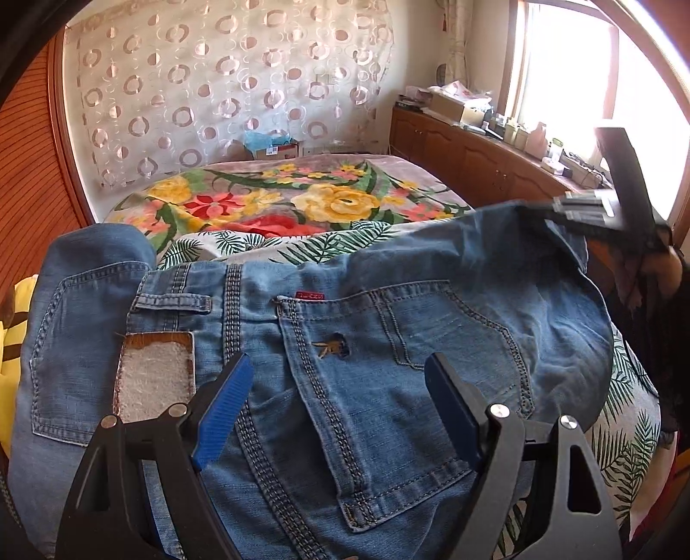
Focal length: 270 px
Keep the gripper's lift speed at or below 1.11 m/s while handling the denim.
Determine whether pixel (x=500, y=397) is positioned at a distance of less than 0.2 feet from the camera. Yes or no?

no

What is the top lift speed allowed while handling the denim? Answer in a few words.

1.11 m/s

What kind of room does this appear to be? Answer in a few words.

A bedroom

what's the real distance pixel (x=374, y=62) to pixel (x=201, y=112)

approximately 4.2 feet

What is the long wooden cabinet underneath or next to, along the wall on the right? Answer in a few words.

Under the window

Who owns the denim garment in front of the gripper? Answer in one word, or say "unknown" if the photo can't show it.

Unknown

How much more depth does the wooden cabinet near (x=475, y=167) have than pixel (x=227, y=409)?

approximately 4.1 feet

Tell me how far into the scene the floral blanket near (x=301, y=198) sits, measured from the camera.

approximately 3.0 feet

